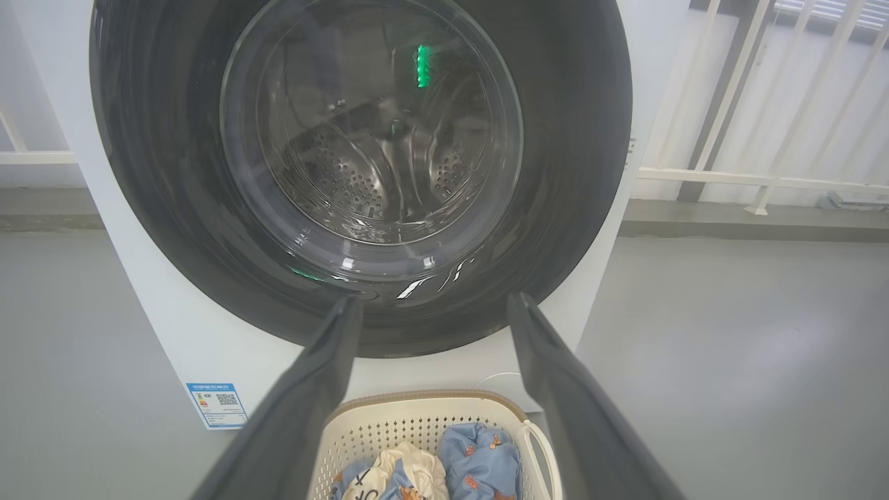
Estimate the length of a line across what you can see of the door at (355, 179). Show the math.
Real size ≈ 48.2 cm
Endpoints: (117, 179), (619, 179)
Apparent size = 619 - 117 = 502 px
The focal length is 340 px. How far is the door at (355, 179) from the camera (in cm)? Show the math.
Depth = focal length × real size / apparent size = 340 × 48.2 / 502 = 32.6 cm
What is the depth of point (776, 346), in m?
0.84
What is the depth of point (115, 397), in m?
0.61
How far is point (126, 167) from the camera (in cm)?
30.2
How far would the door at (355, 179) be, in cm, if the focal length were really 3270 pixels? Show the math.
Depth = focal length × real size / apparent size = 3270 × 48.2 / 502 = 314.0 cm
